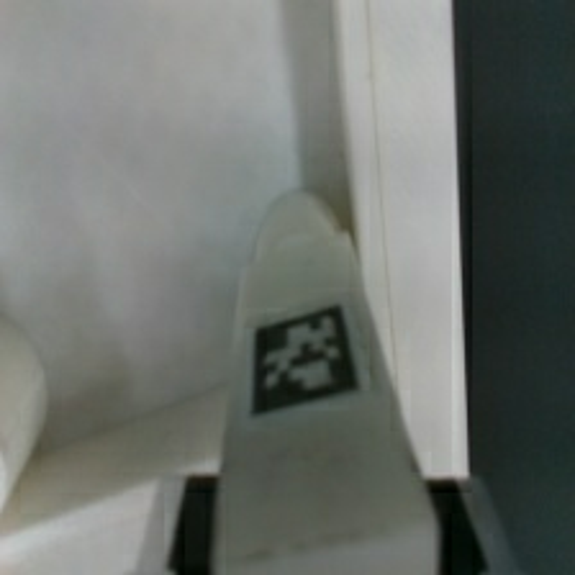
Q: Which one is closer to the lens, the spot at <106, 73> or the spot at <560, 468>, in this image?
A: spot at <106, 73>
Q: Which one is closer to the lens, the spot at <291, 32> or the spot at <468, 358>, in this image?
A: spot at <291, 32>
Q: Checking: how far is the spot at <60, 332> from my camera right now in centimeters? Roughly is fine.
A: 15
Q: What's the camera depth reading for the spot at <139, 358> in centimeters? Roughly is fine.
A: 15
